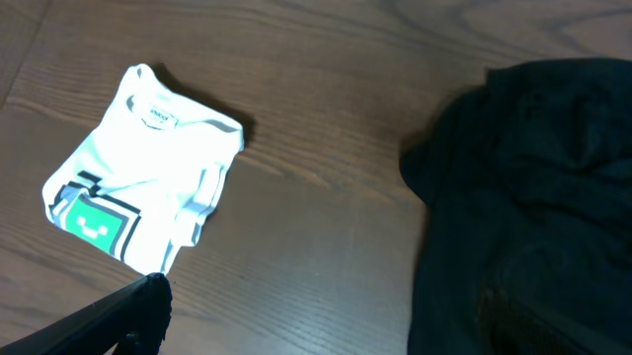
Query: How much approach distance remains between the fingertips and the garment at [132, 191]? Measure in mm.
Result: Close to 251 millimetres.
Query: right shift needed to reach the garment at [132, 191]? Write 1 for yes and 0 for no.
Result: 0
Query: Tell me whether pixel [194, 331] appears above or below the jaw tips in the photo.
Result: In the photo, pixel [194, 331] is below the jaw tips.
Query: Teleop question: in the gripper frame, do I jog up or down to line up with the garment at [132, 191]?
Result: For pointing at the garment at [132, 191], the required vertical shift in the tool frame is down.
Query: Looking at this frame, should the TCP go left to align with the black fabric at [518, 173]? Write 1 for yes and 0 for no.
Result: 0
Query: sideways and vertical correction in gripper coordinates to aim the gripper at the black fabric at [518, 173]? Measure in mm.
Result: Move the gripper 214 millimetres to the right and 73 millimetres down.
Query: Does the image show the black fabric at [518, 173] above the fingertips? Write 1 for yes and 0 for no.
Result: 1.
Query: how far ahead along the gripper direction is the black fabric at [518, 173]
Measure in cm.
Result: Still 23.8 centimetres.
